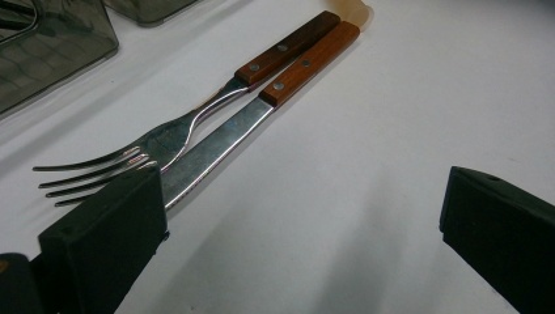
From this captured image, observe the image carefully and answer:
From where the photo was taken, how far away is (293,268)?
0.363 feet

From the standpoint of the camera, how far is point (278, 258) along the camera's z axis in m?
0.112

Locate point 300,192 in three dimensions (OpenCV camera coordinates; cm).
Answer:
(1.1, 1.7, 13.0)

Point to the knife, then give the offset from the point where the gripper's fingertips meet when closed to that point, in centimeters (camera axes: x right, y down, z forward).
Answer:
[229, 135], offset (-3.4, -1.7, 2.9)

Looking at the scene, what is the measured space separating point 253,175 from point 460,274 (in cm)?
9.6

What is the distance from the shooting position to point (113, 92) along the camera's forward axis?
156 mm

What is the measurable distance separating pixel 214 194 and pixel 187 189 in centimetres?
1.2

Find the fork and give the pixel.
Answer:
(189, 131)

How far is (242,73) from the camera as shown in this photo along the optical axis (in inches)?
6.32

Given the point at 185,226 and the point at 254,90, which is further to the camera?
the point at 254,90

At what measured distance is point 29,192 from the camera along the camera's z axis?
0.390ft

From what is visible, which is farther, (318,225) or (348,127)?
(348,127)

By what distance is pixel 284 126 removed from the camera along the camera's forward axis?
6.00 inches

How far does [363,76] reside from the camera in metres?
0.183

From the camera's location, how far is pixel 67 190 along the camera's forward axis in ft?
0.393

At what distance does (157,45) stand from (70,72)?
0.172ft

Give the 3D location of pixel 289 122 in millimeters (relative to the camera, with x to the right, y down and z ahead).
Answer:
(7, -18, 154)

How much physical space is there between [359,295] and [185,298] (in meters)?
0.065

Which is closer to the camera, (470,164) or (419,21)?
(470,164)
